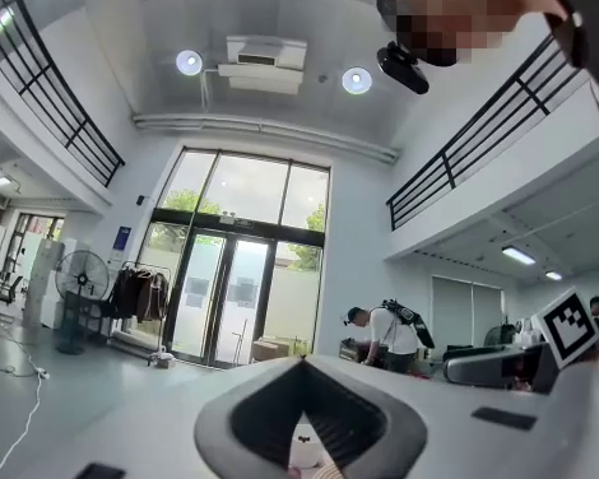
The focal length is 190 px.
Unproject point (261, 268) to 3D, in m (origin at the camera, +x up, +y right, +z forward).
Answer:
(-0.507, -0.672, 3.358)

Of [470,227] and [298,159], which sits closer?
[470,227]

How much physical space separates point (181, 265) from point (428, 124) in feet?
17.330

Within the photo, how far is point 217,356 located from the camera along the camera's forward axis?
271.6cm

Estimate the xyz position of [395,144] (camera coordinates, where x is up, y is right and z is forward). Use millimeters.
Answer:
(2199, 2161, 3945)

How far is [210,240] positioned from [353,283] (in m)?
2.720

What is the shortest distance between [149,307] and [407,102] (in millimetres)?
6176

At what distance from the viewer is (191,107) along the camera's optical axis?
3.960m

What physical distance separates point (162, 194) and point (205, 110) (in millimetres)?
2163

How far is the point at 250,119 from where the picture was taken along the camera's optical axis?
3677mm

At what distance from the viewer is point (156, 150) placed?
3654 mm

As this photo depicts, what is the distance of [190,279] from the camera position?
309.5 cm

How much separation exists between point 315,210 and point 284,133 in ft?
5.883

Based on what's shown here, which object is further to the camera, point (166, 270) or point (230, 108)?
point (230, 108)

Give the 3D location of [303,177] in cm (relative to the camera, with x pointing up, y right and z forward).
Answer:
(137.6, 9.8, 421.1)

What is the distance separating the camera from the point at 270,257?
3.434 meters

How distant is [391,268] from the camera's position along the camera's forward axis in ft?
11.373

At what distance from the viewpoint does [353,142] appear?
3.890m

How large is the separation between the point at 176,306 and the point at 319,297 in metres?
2.520

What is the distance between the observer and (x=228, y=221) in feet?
11.557

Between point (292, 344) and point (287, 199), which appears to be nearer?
point (292, 344)
